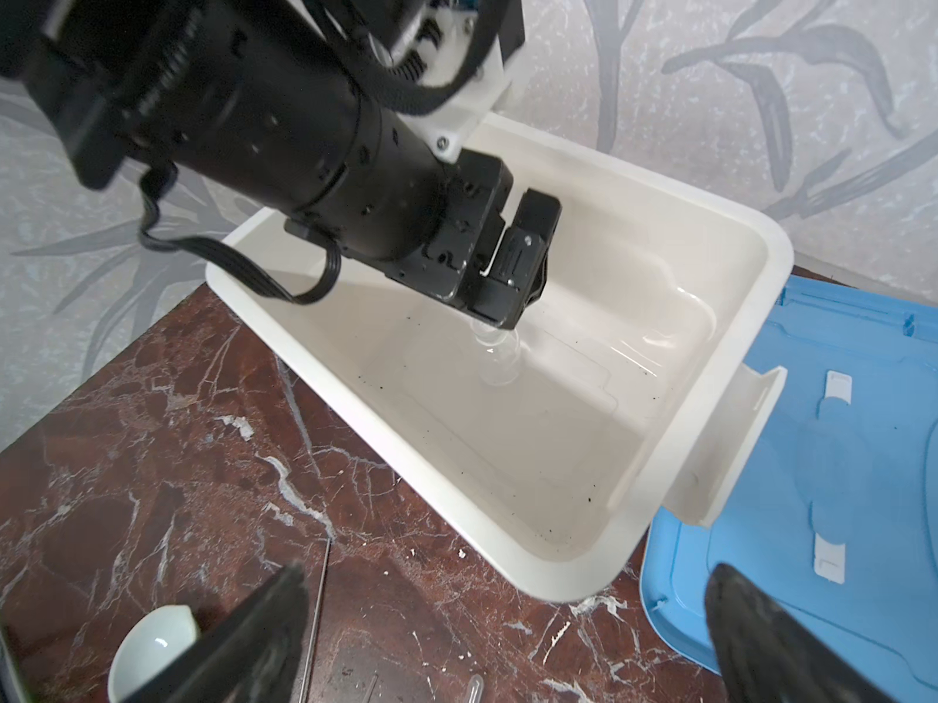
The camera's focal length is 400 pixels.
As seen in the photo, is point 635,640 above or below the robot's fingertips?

In the photo, point 635,640 is below the robot's fingertips.

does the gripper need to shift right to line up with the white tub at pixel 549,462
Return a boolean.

True

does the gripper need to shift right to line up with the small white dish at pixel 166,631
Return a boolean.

False

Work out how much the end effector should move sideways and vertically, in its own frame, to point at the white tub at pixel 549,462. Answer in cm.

To line the gripper up with the white tub at pixel 549,462 in its own frame, it should move 4.6 centimetres to the right and 15.0 centimetres down.

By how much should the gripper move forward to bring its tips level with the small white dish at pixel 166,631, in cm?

12.8 centimetres.

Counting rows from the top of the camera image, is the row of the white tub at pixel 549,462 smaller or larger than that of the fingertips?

The row number is smaller for the white tub at pixel 549,462.

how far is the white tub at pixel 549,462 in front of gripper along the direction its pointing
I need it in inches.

Something like 8.3 inches.

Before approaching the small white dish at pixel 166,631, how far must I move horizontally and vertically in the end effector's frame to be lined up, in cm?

Shift 26.1 centimetres to the left and 23.6 centimetres down.

